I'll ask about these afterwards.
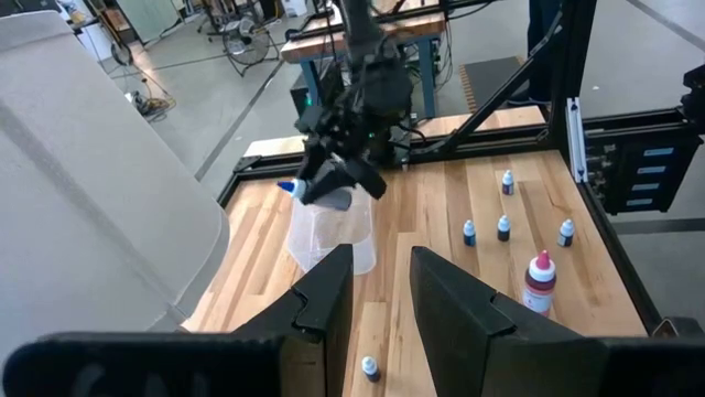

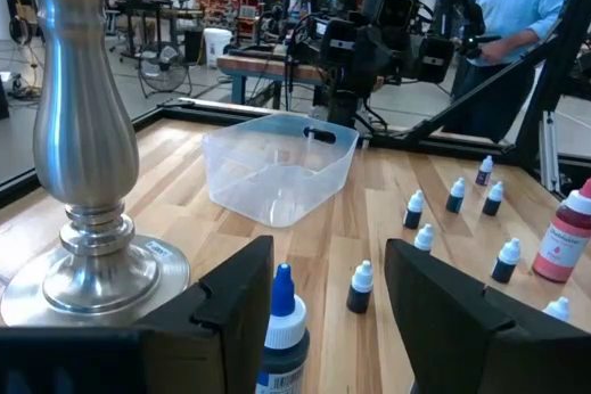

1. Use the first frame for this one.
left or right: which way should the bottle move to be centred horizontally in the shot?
Left.
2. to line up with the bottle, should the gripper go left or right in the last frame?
Right.
